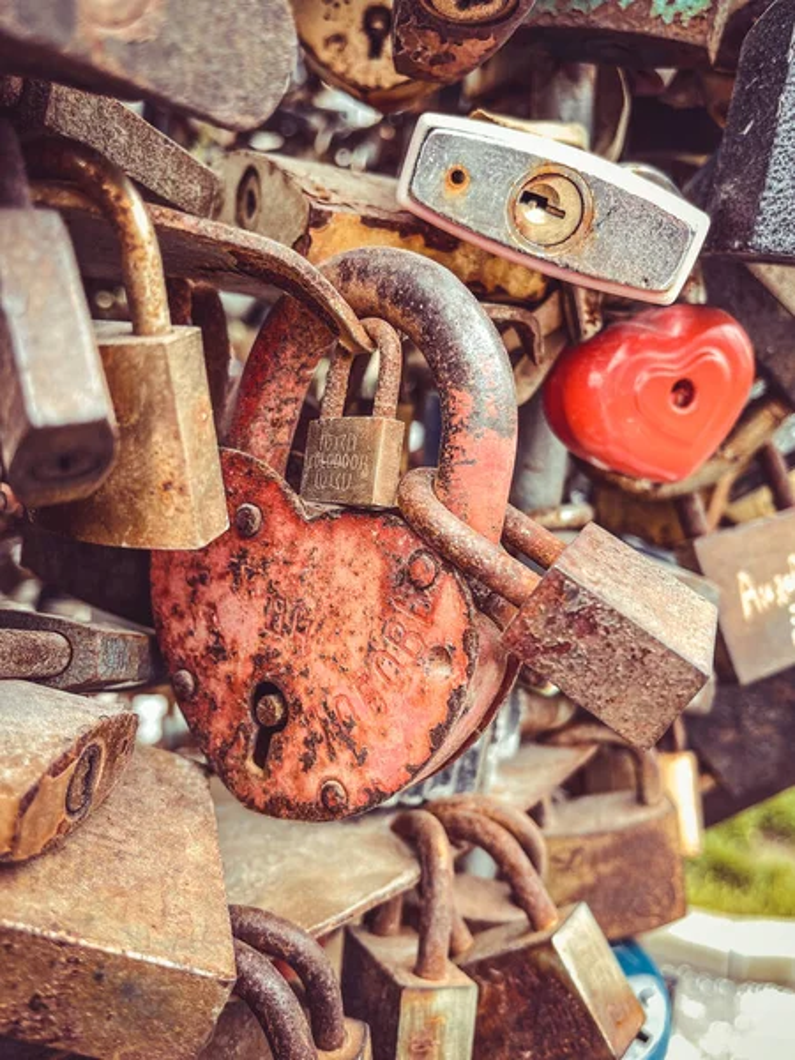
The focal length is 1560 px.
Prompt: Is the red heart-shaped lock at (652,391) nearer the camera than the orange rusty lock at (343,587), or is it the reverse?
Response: orange rusty lock

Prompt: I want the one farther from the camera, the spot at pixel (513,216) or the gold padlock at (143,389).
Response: spot at pixel (513,216)

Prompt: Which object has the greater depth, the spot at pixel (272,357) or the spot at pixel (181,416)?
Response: spot at pixel (272,357)

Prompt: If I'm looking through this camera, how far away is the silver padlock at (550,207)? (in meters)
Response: 0.348

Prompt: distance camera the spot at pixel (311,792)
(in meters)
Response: 0.326

